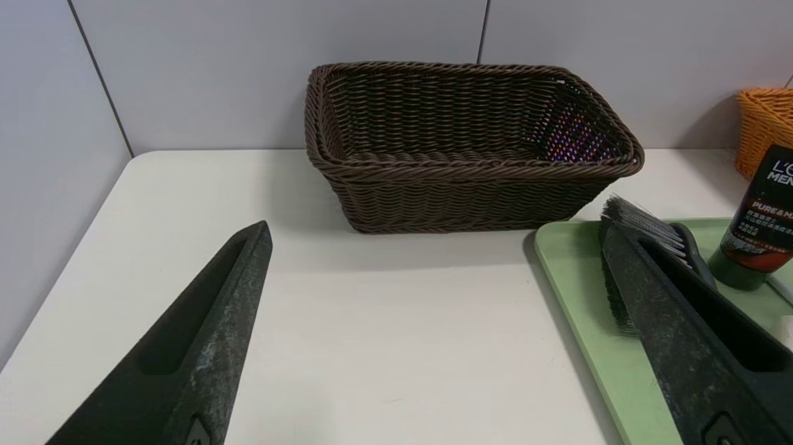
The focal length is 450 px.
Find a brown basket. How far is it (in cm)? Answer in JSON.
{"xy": [471, 139], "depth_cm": 54.1}
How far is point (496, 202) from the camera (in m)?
0.409
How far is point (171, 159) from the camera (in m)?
0.517
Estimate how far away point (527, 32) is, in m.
0.478
